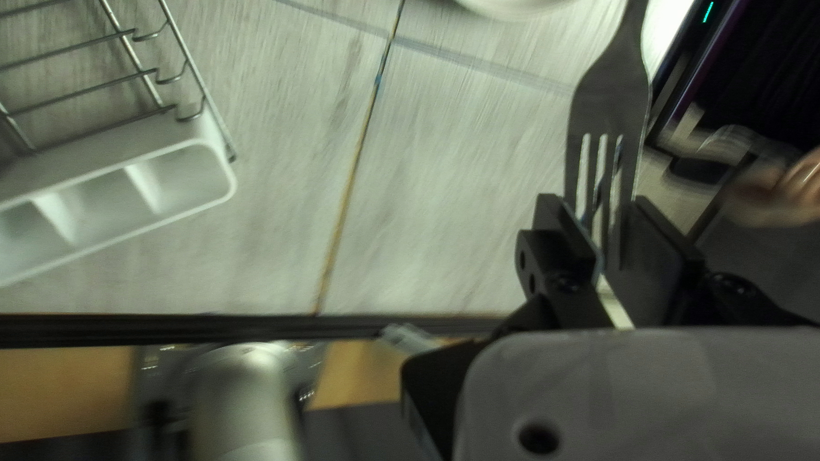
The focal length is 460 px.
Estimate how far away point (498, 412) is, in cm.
6.9
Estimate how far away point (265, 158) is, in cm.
39.2
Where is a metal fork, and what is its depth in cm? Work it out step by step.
Pixel: (610, 100)
Opposite edges: (569, 123), (643, 136)
Size in the image = √((643 - 569)² + (136 - 123)²) = 75 px
True size ≈ 2.6 cm
Distance = focal length · true size / size in the image = 460 · 2.6 / 75 = 15.9 cm
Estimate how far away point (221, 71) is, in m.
0.34
